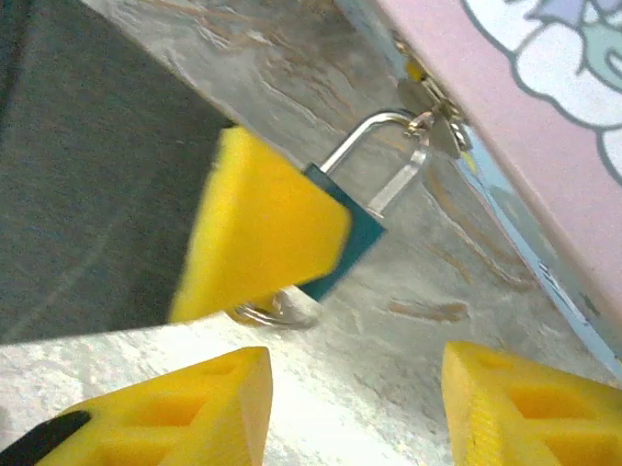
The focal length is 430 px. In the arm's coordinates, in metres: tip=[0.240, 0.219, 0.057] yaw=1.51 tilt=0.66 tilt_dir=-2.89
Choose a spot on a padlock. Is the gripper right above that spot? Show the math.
Padlock: at (353, 239)
Going straight down, the gripper lands at: (389, 338)
Gap right in the picture: about -0.001 m
Gap up in the picture: about 0.028 m
Picture right, in the arm's axes = (cos(yaw), sin(yaw)) = (cos(1.51), sin(1.51)) = (0.061, 0.998)
Picture up, in the arm's axes = (-sin(yaw), cos(yaw)) = (-0.998, 0.061)
Move = gap right * picture right + gap up * picture up = -0.001 * (0.061, 0.998) + 0.028 * (-0.998, 0.061) = (-0.028, 0.001) m
Target = tip + move = (0.240, 0.219) + (-0.028, 0.001) = (0.212, 0.220) m
Distance to move = sqrt((-0.028)^2 + 0.001^2) = 0.028 m
Lined up (within 0.02 m)? 0.028 >= 0.02, so no
